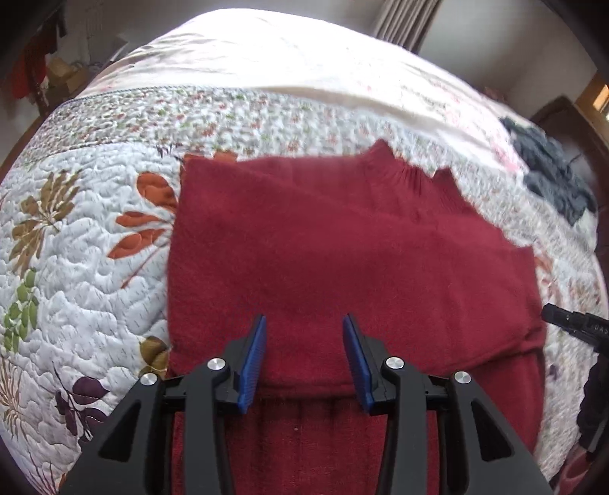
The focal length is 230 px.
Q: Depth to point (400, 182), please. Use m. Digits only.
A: 0.242
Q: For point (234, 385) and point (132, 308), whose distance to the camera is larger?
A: point (132, 308)
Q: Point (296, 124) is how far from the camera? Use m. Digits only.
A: 0.268
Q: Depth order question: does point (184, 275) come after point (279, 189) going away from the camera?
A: no
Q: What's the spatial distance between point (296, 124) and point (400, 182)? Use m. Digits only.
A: 0.150
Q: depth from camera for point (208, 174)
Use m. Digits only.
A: 0.167
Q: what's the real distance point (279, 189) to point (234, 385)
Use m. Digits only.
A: 0.152
